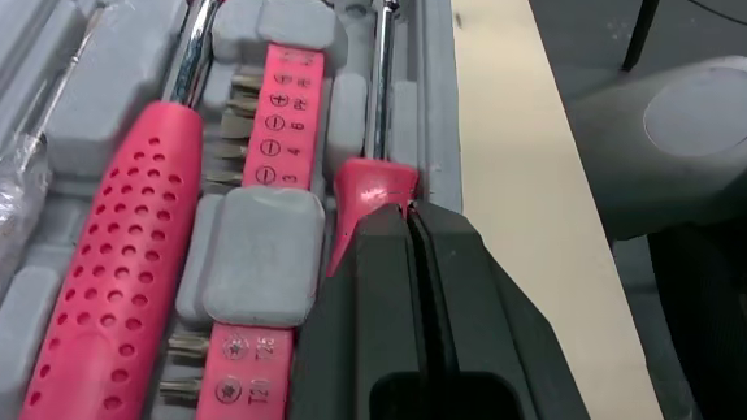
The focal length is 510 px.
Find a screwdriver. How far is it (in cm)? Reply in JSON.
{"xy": [88, 384], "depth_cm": 9.2}
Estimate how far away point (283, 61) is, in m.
0.14
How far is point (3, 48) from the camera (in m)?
0.13
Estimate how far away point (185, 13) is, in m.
0.15
